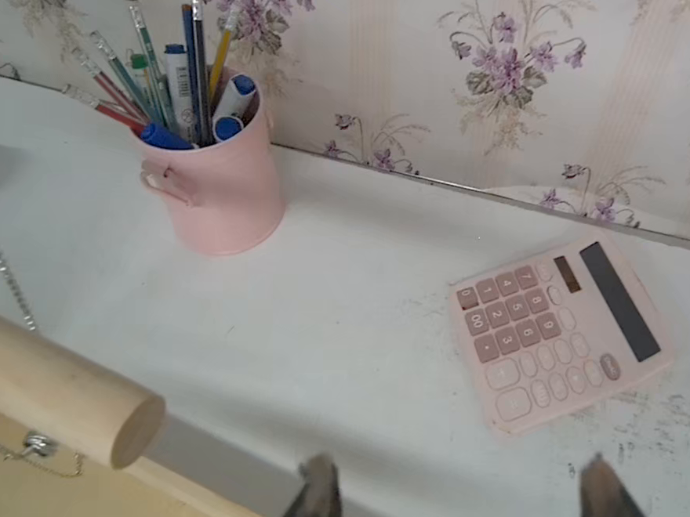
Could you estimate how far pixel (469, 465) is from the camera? Estimated at 14.5 inches.
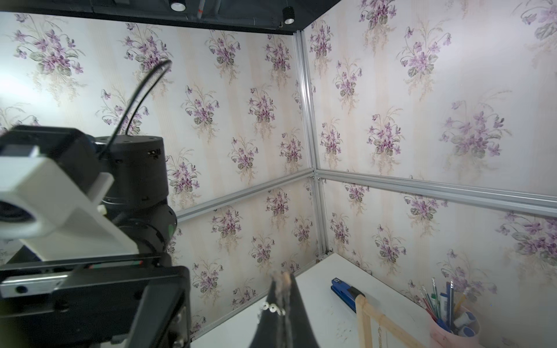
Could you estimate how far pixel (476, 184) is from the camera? Estimated at 18.4 inches.
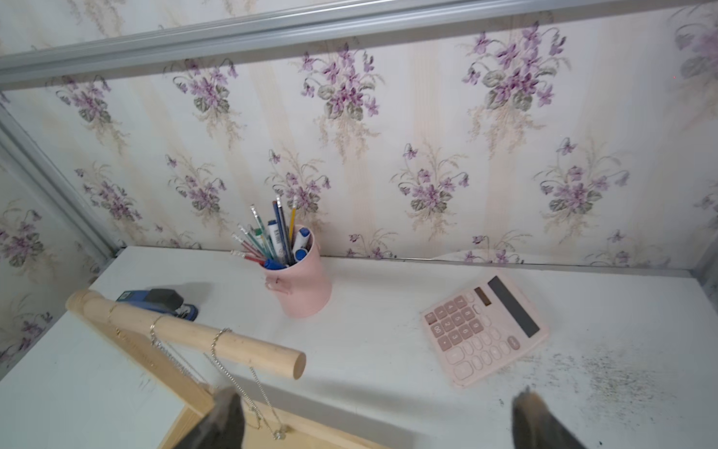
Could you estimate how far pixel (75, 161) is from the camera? Estimated at 26.1 inches.
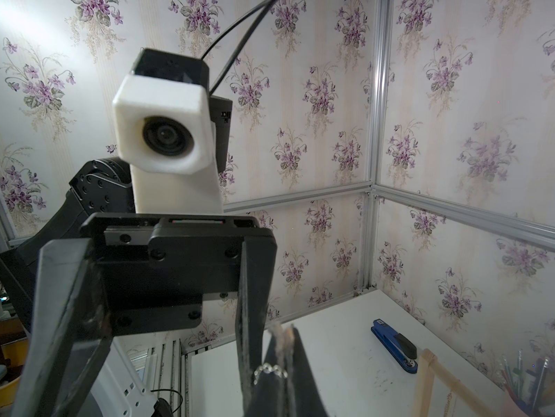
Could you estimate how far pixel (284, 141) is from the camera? Estimated at 28.4 inches.
